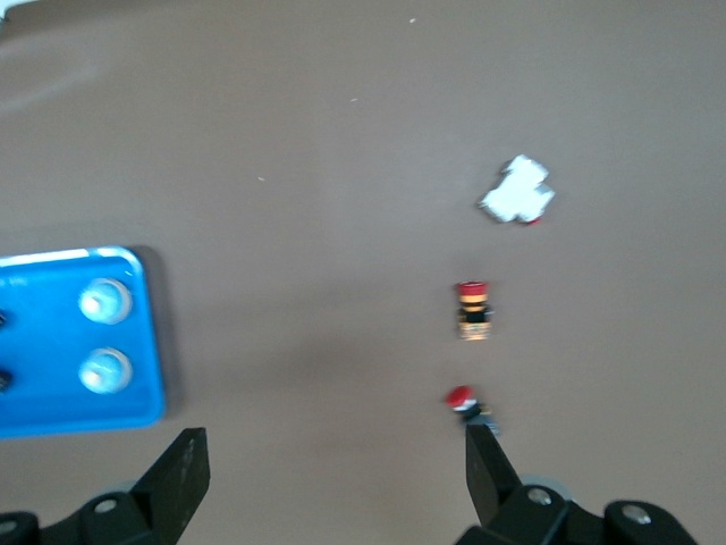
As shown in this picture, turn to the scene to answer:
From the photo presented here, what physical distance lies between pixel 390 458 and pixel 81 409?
47.6 cm

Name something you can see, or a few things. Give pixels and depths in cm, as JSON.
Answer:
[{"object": "tray", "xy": [68, 421], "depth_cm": 65.2}]

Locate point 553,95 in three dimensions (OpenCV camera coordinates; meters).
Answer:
(0.246, -0.235, 0.574)

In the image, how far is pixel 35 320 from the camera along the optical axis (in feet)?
2.142

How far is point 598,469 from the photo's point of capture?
626 mm

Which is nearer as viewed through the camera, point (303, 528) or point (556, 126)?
point (556, 126)

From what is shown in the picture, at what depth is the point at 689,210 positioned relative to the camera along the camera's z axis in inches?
22.77

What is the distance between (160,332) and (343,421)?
30.0cm

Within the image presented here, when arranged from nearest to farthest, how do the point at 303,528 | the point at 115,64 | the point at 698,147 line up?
the point at 698,147 < the point at 115,64 < the point at 303,528

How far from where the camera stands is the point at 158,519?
11.3 cm

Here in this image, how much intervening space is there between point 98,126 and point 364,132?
381 millimetres

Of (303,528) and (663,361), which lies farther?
(303,528)

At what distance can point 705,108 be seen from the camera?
1.847ft

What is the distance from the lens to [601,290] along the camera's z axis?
59.7cm

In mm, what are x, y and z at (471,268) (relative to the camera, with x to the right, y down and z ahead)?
(145, -8, 606)

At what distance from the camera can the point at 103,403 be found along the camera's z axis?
0.662 meters

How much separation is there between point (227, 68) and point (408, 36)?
25.0 cm

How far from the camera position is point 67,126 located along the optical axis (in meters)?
0.622
